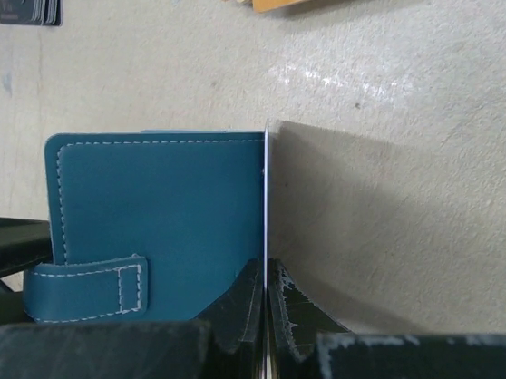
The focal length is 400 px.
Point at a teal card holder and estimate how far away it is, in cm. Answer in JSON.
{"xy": [156, 193], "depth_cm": 13.1}
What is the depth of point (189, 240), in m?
0.14
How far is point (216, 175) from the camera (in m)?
0.14
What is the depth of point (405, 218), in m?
0.13
